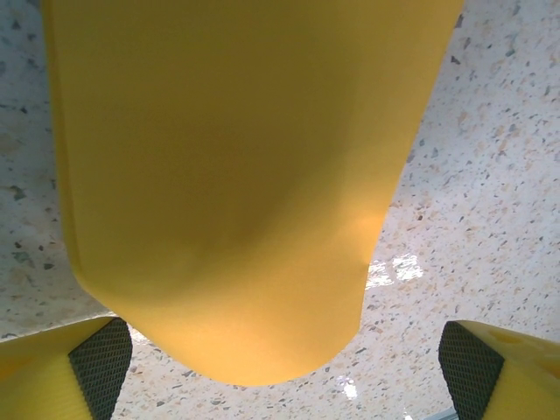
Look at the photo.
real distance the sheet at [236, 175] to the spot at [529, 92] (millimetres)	106
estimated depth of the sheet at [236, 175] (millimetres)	80
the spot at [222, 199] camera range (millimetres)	82
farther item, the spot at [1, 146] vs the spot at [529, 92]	spot at [529, 92]
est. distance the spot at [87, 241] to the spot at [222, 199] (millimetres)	34
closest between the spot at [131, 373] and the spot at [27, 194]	spot at [27, 194]
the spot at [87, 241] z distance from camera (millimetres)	81
